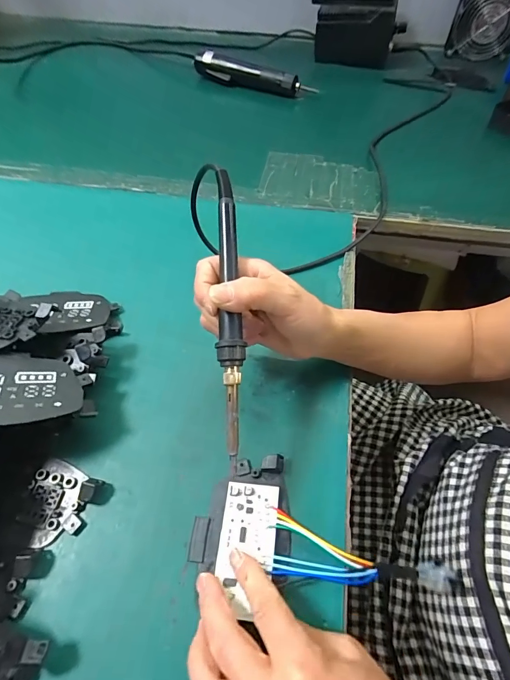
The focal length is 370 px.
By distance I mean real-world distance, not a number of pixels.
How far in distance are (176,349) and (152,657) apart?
0.745ft

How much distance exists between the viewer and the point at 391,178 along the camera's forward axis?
521mm

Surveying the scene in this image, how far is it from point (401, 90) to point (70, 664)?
2.813ft

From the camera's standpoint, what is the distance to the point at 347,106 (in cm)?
63.0

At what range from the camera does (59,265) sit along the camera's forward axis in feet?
1.59

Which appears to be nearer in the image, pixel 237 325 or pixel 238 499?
pixel 237 325

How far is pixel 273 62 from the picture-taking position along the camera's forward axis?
0.76m

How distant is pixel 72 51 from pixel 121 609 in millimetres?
906

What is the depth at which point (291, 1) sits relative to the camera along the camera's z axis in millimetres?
855

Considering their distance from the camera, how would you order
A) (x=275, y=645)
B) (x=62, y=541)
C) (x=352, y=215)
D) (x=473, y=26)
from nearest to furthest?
(x=275, y=645) < (x=62, y=541) < (x=352, y=215) < (x=473, y=26)

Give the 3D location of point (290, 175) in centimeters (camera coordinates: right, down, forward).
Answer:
(5.1, -23.2, 51.2)

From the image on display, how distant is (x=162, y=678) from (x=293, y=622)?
9.7 cm

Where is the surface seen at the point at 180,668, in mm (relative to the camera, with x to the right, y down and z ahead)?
(-46, 205, 237)

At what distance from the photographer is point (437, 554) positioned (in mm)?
362

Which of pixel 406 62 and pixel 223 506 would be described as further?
pixel 406 62

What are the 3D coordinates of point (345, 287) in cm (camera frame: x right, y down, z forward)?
(9.9, -5.7, 39.4)

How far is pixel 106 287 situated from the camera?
49.8 cm

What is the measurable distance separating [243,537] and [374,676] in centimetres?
10.5

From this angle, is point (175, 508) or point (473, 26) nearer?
point (175, 508)

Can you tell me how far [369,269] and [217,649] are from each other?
2.728ft

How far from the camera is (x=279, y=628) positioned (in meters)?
0.21

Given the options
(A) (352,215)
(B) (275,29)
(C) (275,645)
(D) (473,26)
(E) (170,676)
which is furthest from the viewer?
(B) (275,29)

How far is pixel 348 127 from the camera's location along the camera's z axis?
0.65 metres
